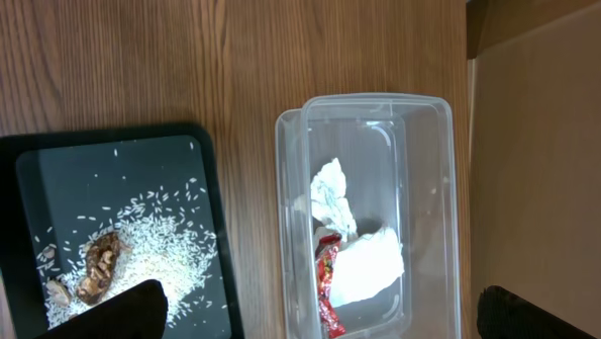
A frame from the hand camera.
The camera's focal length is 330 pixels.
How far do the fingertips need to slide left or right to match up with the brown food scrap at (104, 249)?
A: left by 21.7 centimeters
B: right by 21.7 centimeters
A: left by 21.7 centimeters
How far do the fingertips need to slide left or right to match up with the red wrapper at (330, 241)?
right by 0.7 centimeters
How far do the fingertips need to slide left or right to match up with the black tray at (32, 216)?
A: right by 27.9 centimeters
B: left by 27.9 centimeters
B: left by 27.9 centimeters
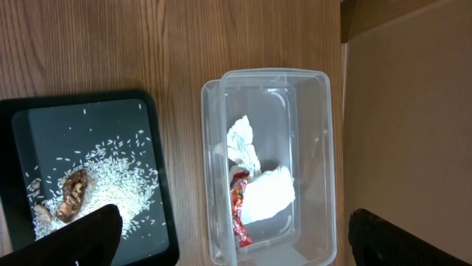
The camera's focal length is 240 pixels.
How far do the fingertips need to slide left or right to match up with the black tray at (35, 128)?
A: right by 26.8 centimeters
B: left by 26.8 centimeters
B: left by 26.8 centimeters
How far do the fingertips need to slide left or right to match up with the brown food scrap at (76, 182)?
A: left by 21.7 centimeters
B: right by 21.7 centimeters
A: left by 21.7 centimeters
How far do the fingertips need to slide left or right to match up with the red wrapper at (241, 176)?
right by 0.7 centimeters
